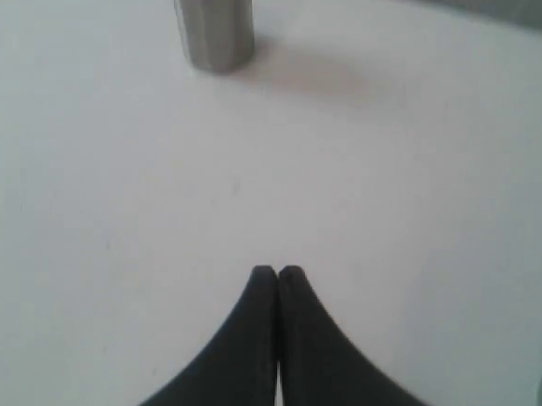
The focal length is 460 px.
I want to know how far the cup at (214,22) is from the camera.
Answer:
Approximately 38.6 centimeters.
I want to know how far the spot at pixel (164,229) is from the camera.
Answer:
Approximately 33.9 centimeters.
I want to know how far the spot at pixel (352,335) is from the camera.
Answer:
Approximately 29.4 centimeters.
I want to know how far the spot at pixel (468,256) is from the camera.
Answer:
Approximately 32.7 centimeters.
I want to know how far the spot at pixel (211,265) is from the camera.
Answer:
Approximately 32.2 centimeters.
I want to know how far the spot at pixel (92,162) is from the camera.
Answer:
Approximately 37.7 centimeters.
